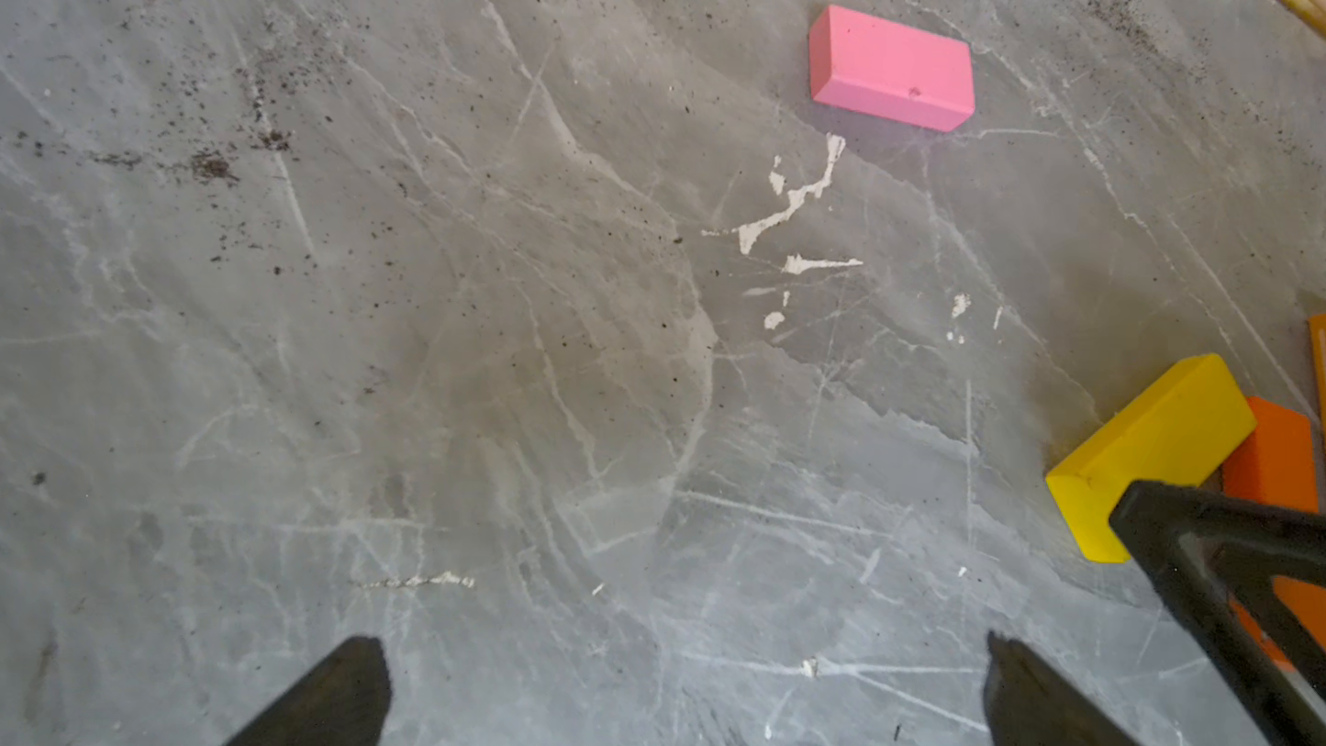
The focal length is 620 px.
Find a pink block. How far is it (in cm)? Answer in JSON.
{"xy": [885, 70], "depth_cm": 21.6}
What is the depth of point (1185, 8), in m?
0.310
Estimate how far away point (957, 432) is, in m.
0.206
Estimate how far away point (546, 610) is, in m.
0.157
